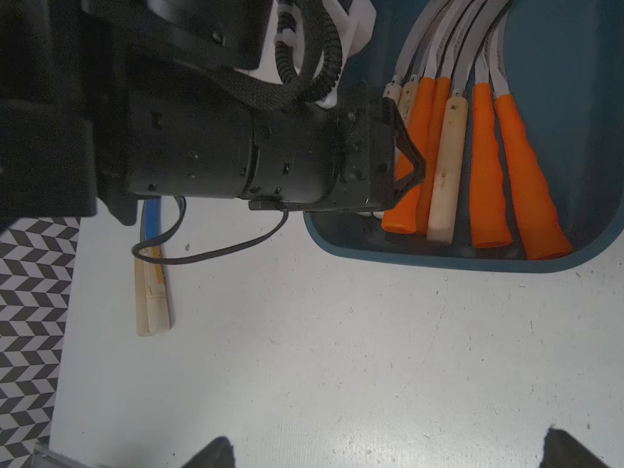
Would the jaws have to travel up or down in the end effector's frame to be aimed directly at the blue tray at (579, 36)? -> up
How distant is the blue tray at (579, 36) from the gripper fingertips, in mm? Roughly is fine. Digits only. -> 336
